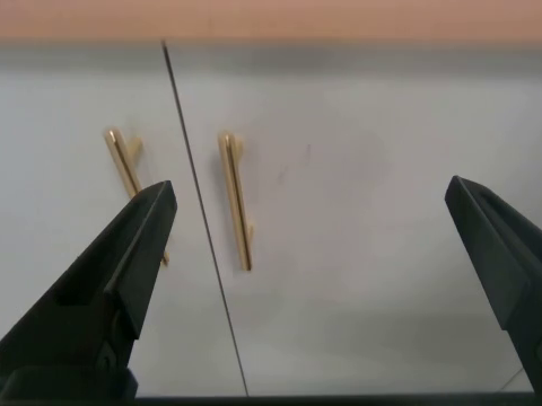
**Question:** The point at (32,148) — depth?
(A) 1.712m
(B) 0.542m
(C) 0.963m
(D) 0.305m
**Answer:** D

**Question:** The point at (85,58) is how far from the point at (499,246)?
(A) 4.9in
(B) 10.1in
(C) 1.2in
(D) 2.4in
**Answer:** B

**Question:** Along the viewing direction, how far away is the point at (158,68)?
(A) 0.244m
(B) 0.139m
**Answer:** A

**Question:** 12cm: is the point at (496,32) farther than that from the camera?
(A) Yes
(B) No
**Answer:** A

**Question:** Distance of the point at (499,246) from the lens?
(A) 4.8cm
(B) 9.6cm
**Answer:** B

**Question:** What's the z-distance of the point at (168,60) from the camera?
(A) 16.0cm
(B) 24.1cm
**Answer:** B

